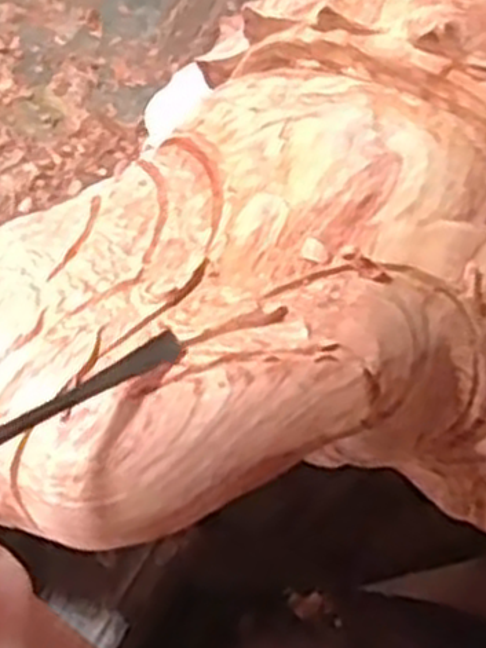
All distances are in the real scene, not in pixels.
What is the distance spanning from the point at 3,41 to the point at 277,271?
1.162 feet

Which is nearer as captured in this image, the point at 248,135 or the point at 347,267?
the point at 347,267

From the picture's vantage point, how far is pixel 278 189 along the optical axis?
28.9cm

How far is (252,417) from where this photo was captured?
248mm

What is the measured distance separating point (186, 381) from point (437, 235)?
0.288 feet

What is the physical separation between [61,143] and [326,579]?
260mm

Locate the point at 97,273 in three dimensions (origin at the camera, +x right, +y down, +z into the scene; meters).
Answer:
(-0.040, -0.014, 0.271)

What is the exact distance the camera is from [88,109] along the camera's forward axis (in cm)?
55.1

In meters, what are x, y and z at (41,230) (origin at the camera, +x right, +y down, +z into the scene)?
(-0.060, -0.027, 0.292)

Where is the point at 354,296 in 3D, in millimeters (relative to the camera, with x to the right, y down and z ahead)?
(29, -8, 271)

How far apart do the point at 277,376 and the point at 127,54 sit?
1.208 feet

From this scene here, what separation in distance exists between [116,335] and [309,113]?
0.10 m

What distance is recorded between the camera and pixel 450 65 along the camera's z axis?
0.968 ft

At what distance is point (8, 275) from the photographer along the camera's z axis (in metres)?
0.27

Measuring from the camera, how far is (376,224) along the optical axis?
28.3cm

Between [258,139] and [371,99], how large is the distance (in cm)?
3.7

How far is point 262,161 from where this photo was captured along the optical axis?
0.972 feet

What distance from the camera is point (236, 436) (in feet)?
0.81

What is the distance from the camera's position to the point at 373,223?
0.929 feet
